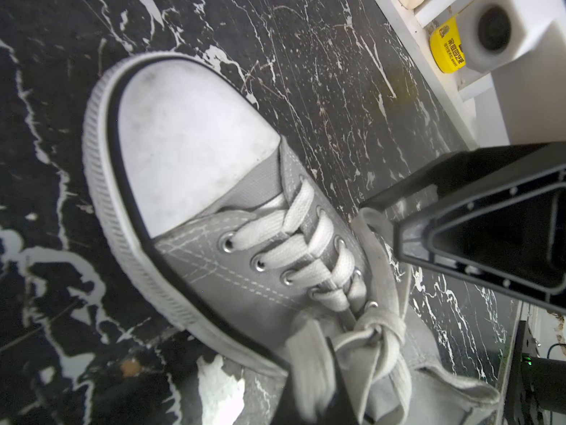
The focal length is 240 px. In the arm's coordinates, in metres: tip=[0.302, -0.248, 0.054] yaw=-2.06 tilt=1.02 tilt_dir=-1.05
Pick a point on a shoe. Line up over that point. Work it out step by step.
Shoe: pixel (233, 243)
Spot straight below the gripper: (281, 342)
Offset right in the image ≈ -0.034 m
Offset up in the image ≈ 0.036 m
Image right, in the arm's axes = (cos(yaw), sin(yaw)) = (cos(-2.06), sin(-2.06)) = (-0.470, -0.883)
Image up, in the arm's axes = (-sin(yaw), cos(yaw)) = (0.883, -0.470)
Move = offset right * image right + offset up * image up = -0.034 * (-0.470, -0.883) + 0.036 * (0.883, -0.470) = (0.048, 0.013) m
New position = tip + move = (0.302, -0.248) + (0.048, 0.013) = (0.350, -0.235) m
Distance to move = sqrt(0.048^2 + 0.013^2) = 0.050 m
Lined up already (within 0.02 m)? 0.050 >= 0.02, so no
